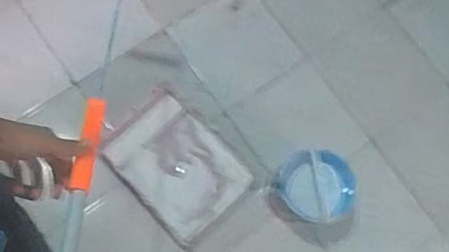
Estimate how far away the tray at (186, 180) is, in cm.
156.2
